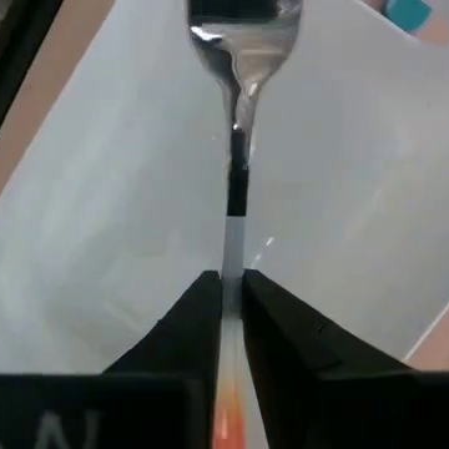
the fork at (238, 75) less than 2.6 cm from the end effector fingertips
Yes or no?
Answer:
no
